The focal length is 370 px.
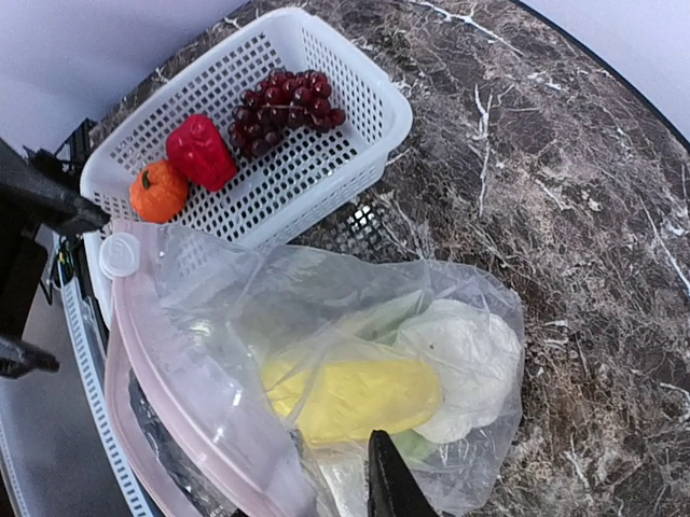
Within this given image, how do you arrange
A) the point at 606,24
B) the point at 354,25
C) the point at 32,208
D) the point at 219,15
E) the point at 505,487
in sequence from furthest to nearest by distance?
the point at 219,15 → the point at 354,25 → the point at 606,24 → the point at 505,487 → the point at 32,208

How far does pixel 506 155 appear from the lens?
0.352m

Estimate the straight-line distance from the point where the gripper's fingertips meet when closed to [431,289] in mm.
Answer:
254

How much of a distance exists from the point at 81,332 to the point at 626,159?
2.452 feet

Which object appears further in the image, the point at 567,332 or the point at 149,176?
the point at 149,176

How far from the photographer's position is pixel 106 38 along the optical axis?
507mm

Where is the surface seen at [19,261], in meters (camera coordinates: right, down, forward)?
(-0.158, 0.001, 0.139)

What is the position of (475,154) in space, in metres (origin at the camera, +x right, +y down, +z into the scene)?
(0.150, -0.111, 0.363)

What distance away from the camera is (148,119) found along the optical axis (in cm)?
39.5

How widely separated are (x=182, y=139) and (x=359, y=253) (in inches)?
9.56

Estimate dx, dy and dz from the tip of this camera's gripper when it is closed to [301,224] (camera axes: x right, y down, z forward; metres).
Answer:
(-0.032, -0.085, 0.257)

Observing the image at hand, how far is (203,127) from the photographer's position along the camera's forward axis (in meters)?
0.393

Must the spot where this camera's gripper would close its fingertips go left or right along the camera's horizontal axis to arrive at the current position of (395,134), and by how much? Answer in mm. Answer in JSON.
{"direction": "right", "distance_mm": 47}

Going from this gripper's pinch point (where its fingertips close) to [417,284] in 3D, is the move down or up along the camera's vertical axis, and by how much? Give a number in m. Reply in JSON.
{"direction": "up", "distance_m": 0.028}

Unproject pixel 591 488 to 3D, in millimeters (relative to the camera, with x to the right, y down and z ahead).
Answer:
(239, 214, 241)

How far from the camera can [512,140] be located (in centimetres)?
35.4

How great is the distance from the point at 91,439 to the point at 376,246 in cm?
47.5

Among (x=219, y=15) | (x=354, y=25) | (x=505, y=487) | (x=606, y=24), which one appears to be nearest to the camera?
(x=505, y=487)

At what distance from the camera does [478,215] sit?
345 mm

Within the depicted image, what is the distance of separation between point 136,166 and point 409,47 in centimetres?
39.3

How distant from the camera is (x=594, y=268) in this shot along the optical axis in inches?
11.67

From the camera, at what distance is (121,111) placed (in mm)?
582

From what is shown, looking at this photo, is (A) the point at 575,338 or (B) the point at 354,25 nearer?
(A) the point at 575,338

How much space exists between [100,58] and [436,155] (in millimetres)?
636

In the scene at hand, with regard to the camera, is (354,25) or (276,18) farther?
(354,25)

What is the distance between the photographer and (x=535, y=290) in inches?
12.21

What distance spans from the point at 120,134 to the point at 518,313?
1.599 feet
